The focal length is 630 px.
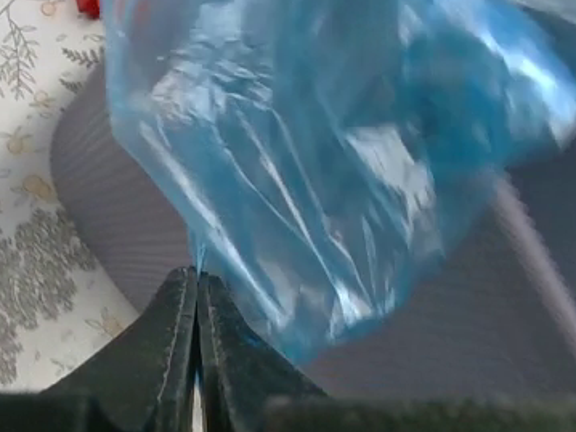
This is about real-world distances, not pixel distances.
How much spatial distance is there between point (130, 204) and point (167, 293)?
0.183 m

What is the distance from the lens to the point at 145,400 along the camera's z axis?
0.238 ft

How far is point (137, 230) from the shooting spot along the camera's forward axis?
0.307m

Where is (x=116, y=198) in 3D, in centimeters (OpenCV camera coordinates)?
(-8.5, -0.9, 30.3)

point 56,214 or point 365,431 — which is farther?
point 56,214

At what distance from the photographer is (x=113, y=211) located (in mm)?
312

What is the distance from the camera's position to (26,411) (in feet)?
0.104

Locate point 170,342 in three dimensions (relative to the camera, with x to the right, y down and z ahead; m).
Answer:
(-0.018, 0.020, 0.096)

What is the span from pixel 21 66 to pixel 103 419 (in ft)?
1.189

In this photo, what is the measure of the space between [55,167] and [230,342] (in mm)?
284

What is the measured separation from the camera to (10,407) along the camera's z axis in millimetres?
32

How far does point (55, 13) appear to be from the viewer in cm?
36.8

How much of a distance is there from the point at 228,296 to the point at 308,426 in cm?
9.0

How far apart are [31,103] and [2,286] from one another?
0.354 feet

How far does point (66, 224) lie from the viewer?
35.9 cm

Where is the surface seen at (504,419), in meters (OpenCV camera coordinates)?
(0.011, 0.011, 0.035)

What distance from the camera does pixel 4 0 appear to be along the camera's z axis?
35.1 cm

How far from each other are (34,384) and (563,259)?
0.952ft

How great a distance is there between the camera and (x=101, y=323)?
0.365 m
